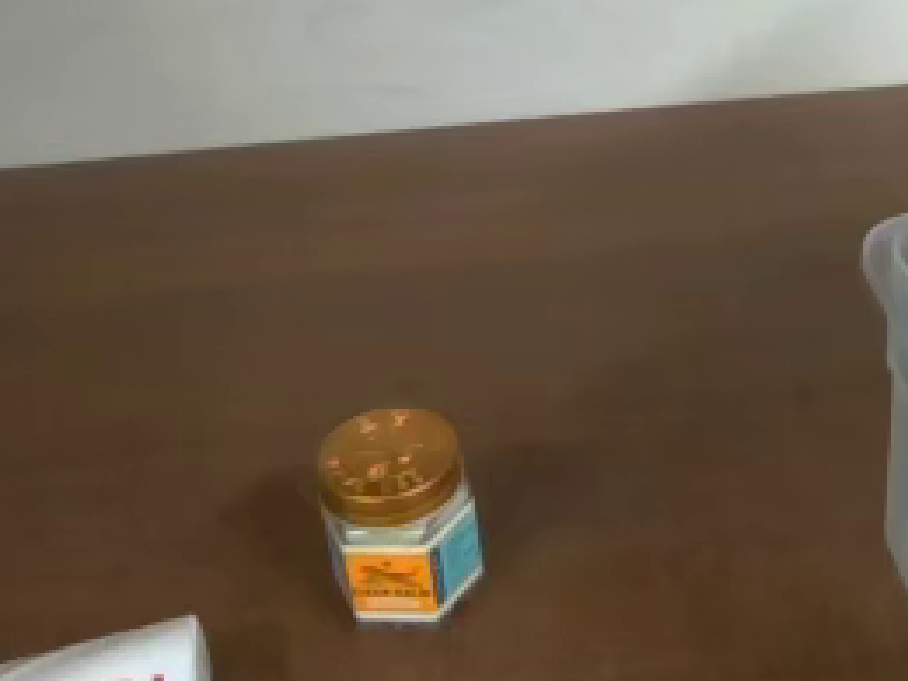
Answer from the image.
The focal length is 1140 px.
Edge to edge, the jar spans 0.04 m.
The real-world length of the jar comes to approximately 0.06 m.
